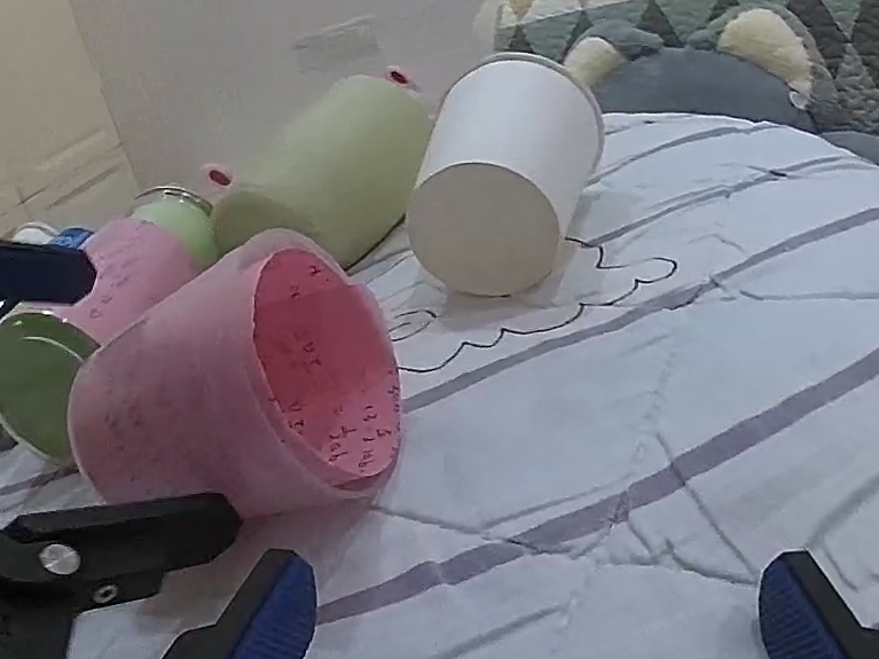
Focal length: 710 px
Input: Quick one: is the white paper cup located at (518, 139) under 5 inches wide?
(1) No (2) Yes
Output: (2)
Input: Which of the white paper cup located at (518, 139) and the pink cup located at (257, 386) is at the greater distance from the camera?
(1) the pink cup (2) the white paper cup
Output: (2)
